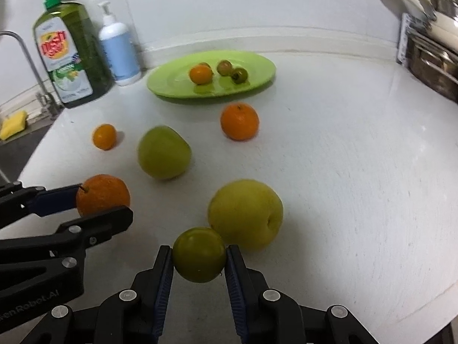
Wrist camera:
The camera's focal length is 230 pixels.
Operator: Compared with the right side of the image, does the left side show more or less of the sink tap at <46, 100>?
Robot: more
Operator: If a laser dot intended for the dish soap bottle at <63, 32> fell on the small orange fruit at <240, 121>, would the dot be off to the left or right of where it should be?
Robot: right
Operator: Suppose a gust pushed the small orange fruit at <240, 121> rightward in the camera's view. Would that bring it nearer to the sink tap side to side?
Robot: no
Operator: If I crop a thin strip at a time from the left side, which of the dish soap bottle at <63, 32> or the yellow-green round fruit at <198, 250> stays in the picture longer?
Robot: the yellow-green round fruit
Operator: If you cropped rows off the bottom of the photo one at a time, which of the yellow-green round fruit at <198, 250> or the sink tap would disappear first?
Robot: the yellow-green round fruit
